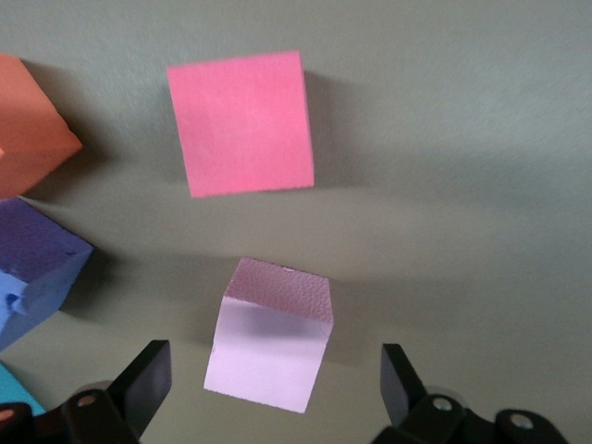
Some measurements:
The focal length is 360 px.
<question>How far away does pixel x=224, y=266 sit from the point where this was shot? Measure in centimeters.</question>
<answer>24.4cm.</answer>
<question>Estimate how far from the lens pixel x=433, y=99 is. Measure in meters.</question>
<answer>0.210m.</answer>
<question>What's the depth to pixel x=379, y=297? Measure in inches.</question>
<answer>9.7in.</answer>
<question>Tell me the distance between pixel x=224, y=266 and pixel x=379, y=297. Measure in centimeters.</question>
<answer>10.8cm.</answer>
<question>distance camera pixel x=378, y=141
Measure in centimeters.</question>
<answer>21.8cm.</answer>
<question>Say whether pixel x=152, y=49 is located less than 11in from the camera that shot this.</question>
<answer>Yes.</answer>
